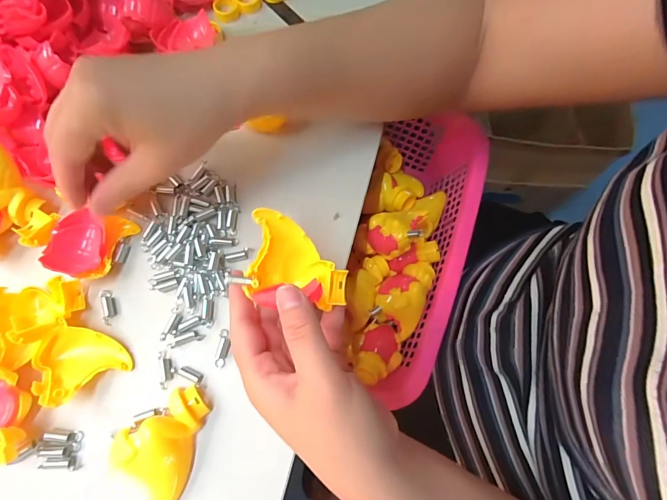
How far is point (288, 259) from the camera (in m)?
0.218
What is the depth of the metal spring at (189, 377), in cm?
26.2
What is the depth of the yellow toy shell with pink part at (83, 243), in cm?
27.9
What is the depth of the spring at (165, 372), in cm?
26.2
